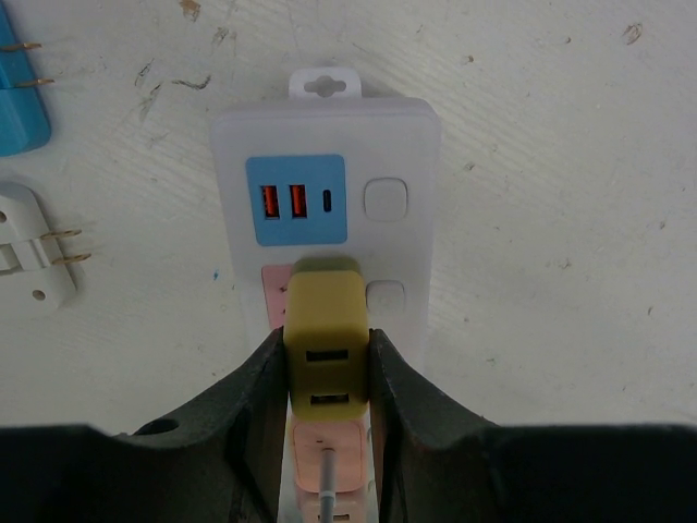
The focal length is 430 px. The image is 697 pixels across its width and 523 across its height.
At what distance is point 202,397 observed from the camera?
0.294ft

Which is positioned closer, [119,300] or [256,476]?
[256,476]

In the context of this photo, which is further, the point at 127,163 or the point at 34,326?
the point at 34,326

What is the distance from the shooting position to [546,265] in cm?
21.7

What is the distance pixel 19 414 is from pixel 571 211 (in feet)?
1.084

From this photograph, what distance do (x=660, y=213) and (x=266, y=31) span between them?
202mm

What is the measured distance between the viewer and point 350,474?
176mm

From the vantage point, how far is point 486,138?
0.192 m

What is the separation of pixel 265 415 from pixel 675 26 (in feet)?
0.713

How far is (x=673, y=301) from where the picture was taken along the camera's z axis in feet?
0.745

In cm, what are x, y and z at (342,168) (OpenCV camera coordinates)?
(-0.4, -3.2, 14.3)

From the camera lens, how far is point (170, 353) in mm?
235

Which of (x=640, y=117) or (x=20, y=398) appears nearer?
(x=640, y=117)

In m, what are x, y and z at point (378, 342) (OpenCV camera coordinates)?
(0.007, 0.023, 0.128)

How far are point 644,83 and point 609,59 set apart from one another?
0.020 m

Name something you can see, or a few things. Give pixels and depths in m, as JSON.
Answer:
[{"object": "white table", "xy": [567, 218], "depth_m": 0.207}, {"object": "mustard plug", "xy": [323, 316], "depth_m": 0.133}, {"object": "socket", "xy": [403, 141], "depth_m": 0.140}, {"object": "loose white plug", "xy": [32, 251], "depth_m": 0.194}, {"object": "loose blue plug", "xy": [20, 93], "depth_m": 0.169}]

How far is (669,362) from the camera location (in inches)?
9.59

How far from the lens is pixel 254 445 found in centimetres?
7.5
